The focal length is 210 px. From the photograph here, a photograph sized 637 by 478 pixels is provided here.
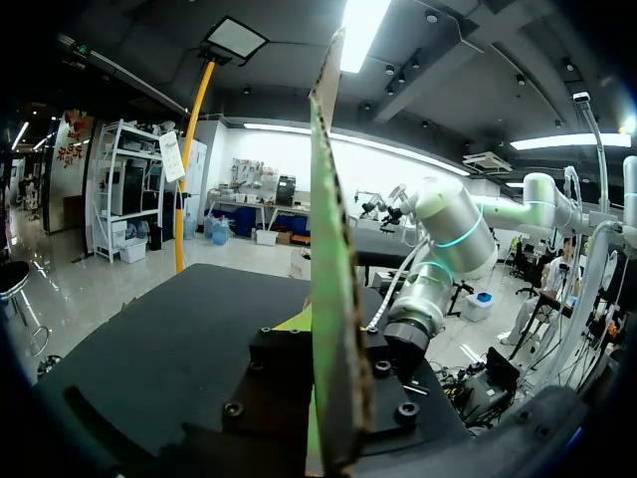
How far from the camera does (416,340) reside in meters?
0.215

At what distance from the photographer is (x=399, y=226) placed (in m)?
4.086

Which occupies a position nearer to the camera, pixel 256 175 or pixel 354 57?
pixel 354 57

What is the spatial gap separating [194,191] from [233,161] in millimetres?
1337

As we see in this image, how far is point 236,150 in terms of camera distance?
4584 mm

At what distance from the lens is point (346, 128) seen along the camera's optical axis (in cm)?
420.2

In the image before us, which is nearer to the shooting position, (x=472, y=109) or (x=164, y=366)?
(x=164, y=366)

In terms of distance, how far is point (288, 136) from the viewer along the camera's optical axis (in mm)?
4624

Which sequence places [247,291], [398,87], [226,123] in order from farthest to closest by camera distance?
[226,123] → [398,87] → [247,291]

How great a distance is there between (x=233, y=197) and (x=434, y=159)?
500.7 centimetres

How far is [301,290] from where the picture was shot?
635 mm

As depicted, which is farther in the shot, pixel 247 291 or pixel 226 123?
pixel 226 123

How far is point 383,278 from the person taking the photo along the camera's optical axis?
213.3cm

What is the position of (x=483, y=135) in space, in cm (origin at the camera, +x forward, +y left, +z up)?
(346.5, -386.7, 231.3)

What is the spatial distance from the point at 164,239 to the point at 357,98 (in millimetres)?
4680

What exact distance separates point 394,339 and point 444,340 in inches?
74.37

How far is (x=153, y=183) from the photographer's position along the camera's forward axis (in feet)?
8.954

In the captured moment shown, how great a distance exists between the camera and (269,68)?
287.3 centimetres

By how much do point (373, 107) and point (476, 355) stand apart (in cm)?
468.1

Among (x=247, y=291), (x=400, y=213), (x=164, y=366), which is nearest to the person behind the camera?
(x=164, y=366)

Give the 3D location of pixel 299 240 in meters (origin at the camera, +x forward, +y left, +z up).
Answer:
(4.305, 0.433, -0.145)

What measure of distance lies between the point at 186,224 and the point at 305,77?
3569mm

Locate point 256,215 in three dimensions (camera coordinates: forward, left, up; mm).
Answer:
(4390, 1379, 385)
